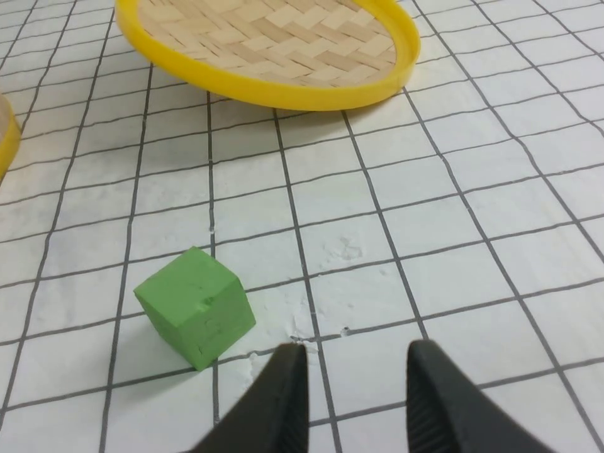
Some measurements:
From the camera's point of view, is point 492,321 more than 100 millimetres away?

yep

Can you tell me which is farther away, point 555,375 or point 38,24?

point 38,24

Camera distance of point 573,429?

213 millimetres

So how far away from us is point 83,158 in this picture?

412 millimetres

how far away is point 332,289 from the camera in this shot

285 millimetres

